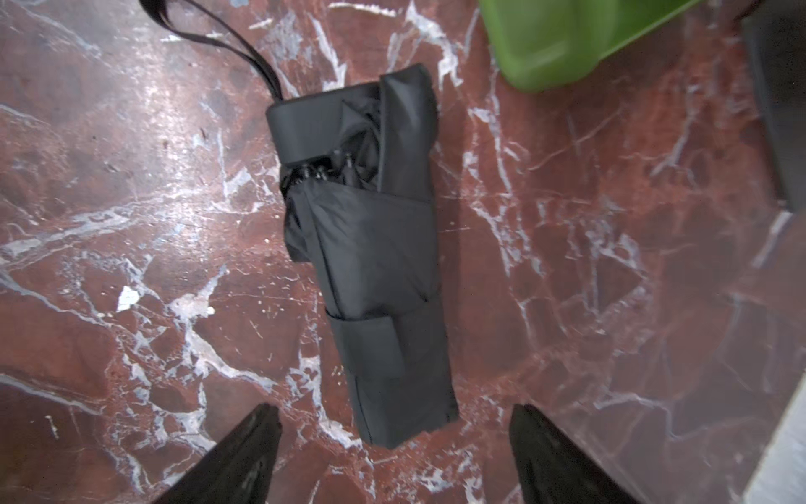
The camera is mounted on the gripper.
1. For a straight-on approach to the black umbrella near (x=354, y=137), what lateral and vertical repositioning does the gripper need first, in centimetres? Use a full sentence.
For a straight-on approach to the black umbrella near (x=354, y=137), shift the end effector 1.7 cm to the left and 7.6 cm up.
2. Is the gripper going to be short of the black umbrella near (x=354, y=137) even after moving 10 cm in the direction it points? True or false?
False
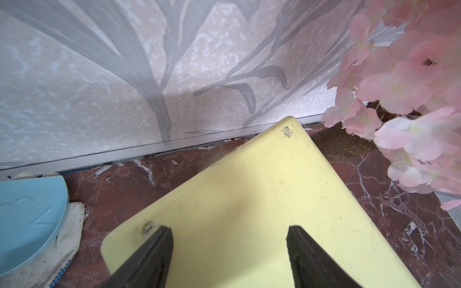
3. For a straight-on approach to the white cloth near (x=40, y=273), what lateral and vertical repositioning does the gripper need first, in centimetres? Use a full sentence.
For a straight-on approach to the white cloth, shift the end effector 27.4 cm to the left and 17.5 cm down.
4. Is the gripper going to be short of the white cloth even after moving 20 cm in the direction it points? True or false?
False
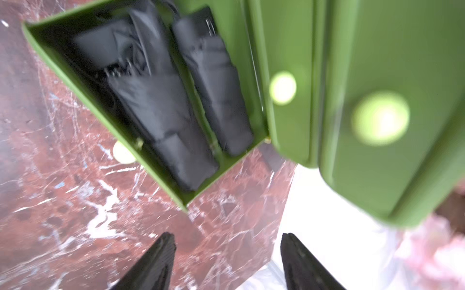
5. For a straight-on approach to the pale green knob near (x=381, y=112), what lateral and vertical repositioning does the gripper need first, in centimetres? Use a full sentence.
For a straight-on approach to the pale green knob near (x=381, y=112), shift the end effector 7.9 cm to the right and 6.5 cm up.
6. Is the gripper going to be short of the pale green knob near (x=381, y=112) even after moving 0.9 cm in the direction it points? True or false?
True
